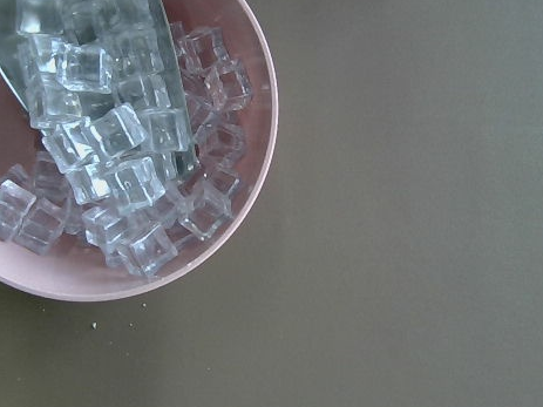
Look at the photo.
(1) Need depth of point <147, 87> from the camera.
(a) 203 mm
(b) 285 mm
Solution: b
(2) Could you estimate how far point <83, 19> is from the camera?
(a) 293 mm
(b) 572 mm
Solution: a
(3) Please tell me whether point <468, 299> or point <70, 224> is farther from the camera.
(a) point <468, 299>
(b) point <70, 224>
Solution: a
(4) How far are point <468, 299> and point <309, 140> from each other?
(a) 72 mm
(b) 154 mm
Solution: b
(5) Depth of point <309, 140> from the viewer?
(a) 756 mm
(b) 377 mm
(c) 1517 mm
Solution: b
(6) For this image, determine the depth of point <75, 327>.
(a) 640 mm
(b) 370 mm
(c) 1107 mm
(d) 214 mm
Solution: b
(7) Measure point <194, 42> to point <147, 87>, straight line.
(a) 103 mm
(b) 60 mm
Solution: b
